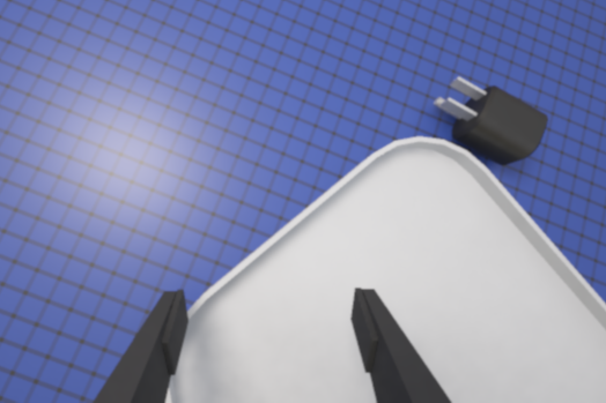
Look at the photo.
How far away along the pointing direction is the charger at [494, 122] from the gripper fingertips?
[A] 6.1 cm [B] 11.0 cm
[A] 6.1 cm
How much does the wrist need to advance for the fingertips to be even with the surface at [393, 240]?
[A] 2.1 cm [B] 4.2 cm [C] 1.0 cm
[B] 4.2 cm
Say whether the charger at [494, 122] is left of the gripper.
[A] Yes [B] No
[B] No
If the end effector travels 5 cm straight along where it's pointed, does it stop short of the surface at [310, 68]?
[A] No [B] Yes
[B] Yes
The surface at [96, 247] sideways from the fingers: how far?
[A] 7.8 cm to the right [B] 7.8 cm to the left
[B] 7.8 cm to the left
